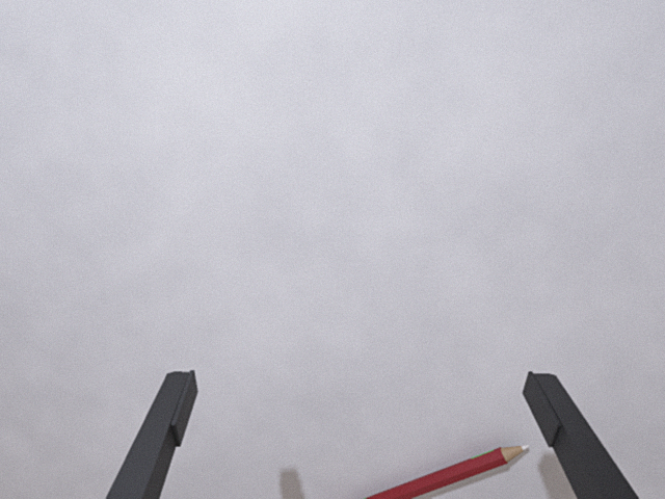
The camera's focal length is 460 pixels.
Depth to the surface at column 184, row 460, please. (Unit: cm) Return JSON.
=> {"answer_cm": 25.1}
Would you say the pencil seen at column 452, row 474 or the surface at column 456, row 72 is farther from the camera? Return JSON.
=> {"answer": "pencil seen at column 452, row 474"}
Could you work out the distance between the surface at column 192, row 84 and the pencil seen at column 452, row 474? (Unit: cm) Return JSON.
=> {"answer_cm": 21.1}
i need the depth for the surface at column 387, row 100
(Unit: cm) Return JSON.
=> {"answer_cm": 17.6}
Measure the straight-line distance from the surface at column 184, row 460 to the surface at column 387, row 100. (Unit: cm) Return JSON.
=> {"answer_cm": 21.1}
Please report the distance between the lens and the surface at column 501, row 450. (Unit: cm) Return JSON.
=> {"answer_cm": 21.8}
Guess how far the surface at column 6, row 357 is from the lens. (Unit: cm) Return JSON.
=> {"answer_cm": 24.2}
